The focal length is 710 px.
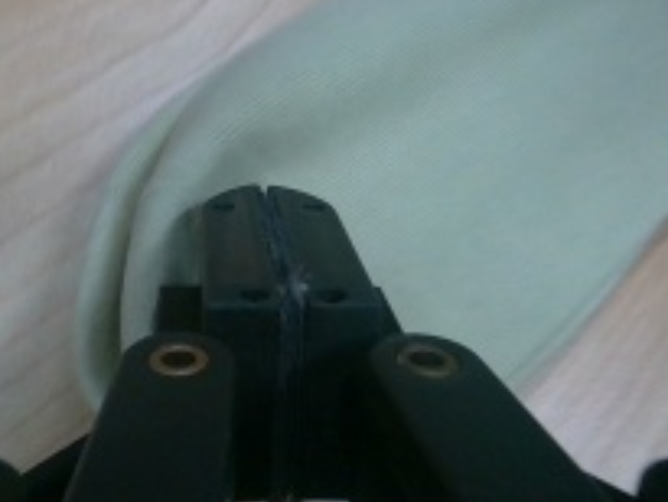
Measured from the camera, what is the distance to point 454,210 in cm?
11.8

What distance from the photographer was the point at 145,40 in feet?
0.437

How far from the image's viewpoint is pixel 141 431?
0.060m

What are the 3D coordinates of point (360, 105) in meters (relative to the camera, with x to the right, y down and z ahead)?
(0.004, -0.026, 0.128)

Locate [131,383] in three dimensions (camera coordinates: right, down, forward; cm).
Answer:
(-1.9, 1.3, 6.6)

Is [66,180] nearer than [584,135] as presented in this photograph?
Yes

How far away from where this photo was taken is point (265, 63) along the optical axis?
0.117 meters

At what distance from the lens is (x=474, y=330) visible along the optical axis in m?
0.109

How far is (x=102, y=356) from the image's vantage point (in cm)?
10.6

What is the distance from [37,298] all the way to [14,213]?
16 mm

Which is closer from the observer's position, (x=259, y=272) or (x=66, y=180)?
(x=259, y=272)

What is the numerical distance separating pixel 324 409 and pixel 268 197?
3.3cm

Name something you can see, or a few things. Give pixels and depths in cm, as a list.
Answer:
- sock (487, 109): 14.3 cm

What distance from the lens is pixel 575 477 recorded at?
62mm

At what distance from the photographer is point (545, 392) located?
0.412 ft

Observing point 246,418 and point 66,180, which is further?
point 66,180

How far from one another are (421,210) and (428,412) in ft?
0.174

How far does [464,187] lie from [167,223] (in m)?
0.051
